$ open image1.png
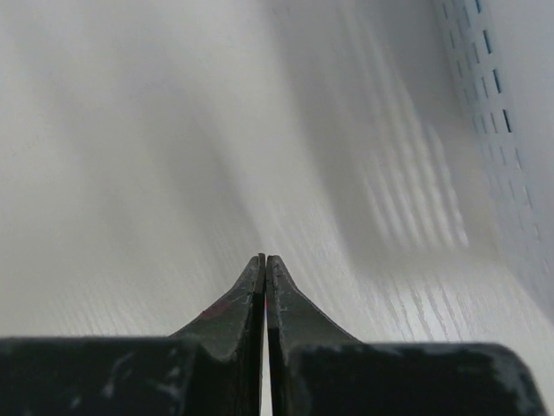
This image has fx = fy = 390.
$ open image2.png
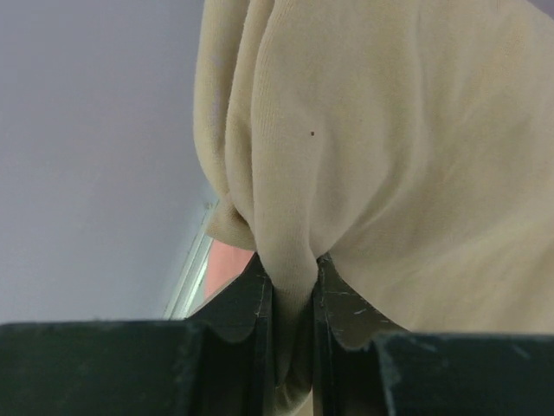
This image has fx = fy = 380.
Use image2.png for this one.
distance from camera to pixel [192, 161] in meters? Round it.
About 0.40 m.
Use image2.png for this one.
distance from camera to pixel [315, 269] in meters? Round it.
About 0.11 m.
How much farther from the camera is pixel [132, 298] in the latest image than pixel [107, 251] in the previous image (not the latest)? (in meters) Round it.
0.23 m.
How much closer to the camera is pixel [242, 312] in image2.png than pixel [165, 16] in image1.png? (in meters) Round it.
0.08 m.
